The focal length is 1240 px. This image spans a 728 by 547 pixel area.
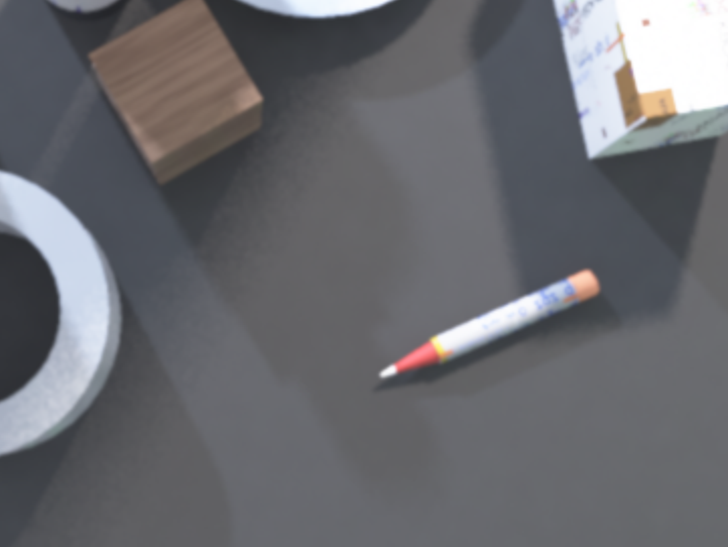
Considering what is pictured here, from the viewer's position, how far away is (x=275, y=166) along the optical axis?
1.741ft

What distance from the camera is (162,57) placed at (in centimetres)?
48.0

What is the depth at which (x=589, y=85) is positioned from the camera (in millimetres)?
525

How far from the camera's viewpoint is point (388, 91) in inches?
21.21

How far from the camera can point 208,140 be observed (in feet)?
1.628

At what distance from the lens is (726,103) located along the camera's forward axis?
0.476 meters

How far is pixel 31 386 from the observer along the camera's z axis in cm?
46.4

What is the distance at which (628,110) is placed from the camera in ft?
1.594

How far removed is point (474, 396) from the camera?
52.9 centimetres
